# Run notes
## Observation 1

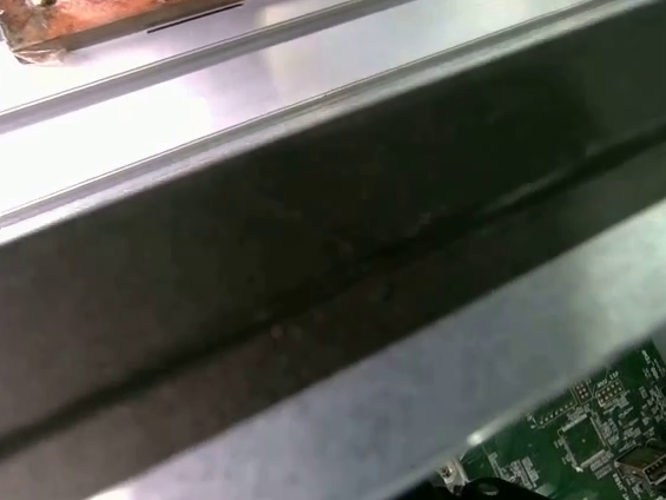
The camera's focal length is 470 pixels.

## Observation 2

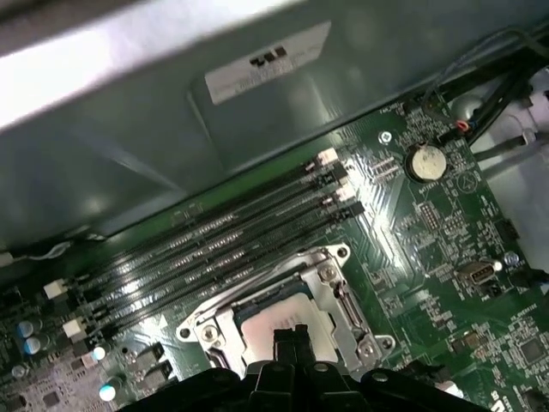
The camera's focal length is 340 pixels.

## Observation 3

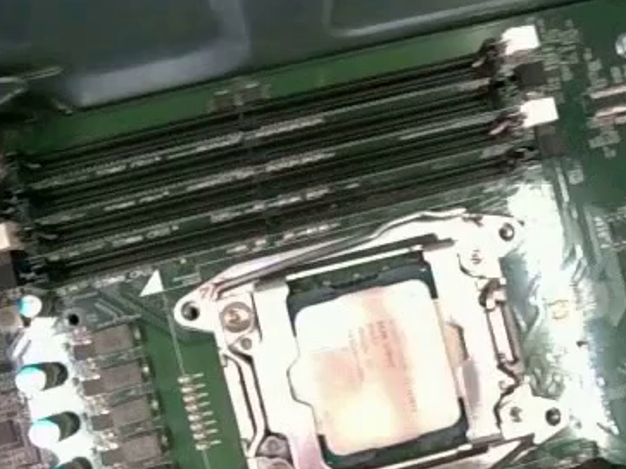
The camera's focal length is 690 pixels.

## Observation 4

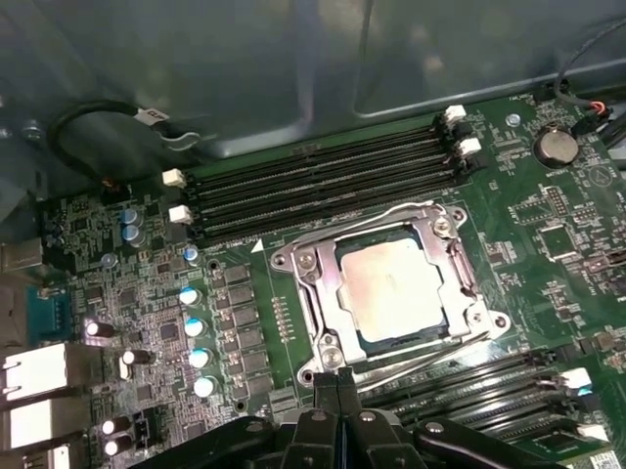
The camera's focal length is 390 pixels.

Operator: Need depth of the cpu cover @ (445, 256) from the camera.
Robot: 18.6 cm
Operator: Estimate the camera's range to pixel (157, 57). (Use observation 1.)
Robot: 20.5 cm
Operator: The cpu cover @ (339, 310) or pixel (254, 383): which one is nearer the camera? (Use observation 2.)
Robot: Pixel (254, 383)
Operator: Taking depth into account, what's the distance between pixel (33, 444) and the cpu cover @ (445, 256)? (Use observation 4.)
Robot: 18.6 cm
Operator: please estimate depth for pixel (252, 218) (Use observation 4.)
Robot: 19.8 cm
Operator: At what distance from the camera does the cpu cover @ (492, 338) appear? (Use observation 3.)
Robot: 19.0 cm
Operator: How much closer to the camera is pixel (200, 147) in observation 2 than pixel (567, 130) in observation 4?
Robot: 9.6 cm
